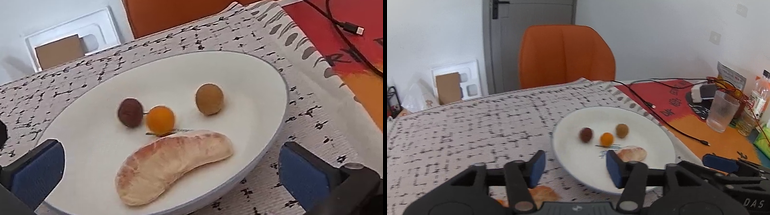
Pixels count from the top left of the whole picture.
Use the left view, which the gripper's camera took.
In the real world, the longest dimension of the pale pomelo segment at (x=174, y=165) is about 3.4 inches.
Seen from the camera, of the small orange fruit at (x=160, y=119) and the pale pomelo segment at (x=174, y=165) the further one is the small orange fruit.
